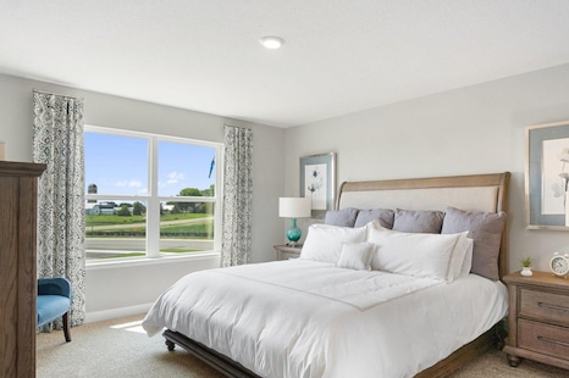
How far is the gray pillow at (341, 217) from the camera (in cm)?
443.8
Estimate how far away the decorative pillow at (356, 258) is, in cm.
336.7
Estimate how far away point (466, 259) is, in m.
3.129
